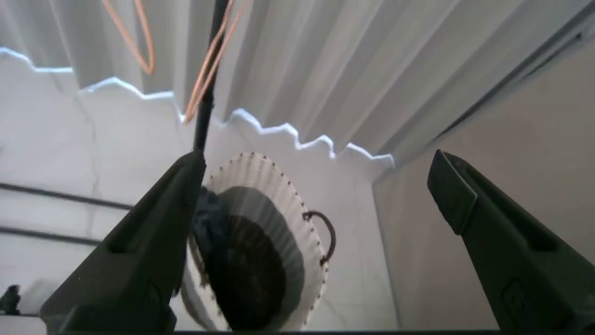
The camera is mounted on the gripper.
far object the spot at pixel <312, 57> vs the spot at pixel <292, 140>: spot at pixel <292, 140>
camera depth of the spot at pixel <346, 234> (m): 1.34
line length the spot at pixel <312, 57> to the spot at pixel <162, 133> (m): 0.72
